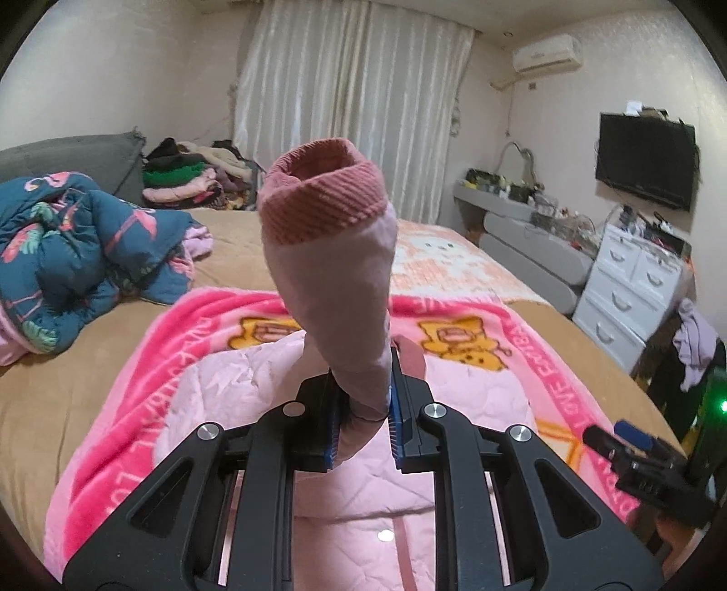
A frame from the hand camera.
- What's the distance to the spot at (526, 311) from the camera position?
- 77 cm
- What's the distance to the spot at (280, 109) from the camera position?
- 215 cm
- What's the distance to the spot at (600, 306) from the camera position?
- 111 cm
- What's the distance to the spot at (166, 337) from the camera position?
- 47 cm
